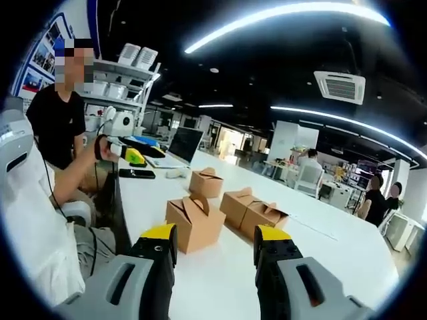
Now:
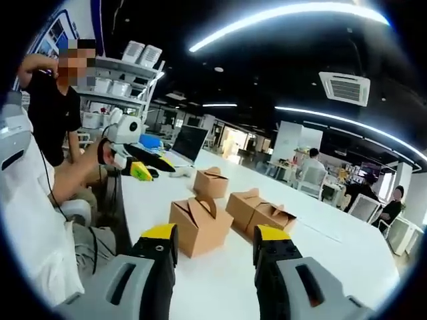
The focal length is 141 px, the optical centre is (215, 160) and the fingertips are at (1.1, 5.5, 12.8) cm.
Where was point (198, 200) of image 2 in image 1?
[192, 199]
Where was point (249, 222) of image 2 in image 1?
[242, 219]
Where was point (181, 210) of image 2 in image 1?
[176, 208]
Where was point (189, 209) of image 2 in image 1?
[184, 207]
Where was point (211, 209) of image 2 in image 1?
[204, 206]
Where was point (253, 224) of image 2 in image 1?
[249, 222]
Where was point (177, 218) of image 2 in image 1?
[172, 216]
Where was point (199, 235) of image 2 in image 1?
[192, 231]
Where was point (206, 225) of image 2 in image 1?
[199, 221]
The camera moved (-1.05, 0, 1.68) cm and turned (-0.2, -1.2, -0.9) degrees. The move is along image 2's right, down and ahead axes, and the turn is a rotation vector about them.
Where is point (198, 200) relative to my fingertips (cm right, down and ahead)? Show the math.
In image 1: (192, 199)
Lens distortion: small
Without the rotation = (192, 199) rotated by (0.2, 1.2, 0.9) degrees = (194, 198)
Disparity in x = 194 - 198 = -4 px, too small to triangulate
Estimated depth: about 28.6 cm
Right of the camera: about -3.7 cm
Down from the camera: about 8.4 cm
Offset = (right, down, depth) - fingertips = (-3.7, 8.4, 28.6) - (1.1, 5.5, 12.8) = (-4.8, 2.9, 15.8) cm
Would the fingertips close on that exact spot? no
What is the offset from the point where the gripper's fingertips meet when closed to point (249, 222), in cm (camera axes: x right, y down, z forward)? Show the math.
In image 1: (242, 219)
Lens distortion: small
Without the rotation = (242, 219) rotated by (0.2, 1.2, 0.9) degrees = (244, 219)
Disparity in x = 244 - 249 = -5 px, too small to triangulate
Estimated depth: about 34.4 cm
Right of the camera: about 9.1 cm
Down from the camera: about 16.5 cm
Offset = (right, down, depth) - fingertips = (9.1, 16.5, 34.4) - (1.1, 5.5, 12.8) = (8.0, 11.0, 21.6) cm
Would the fingertips close on that exact spot? no
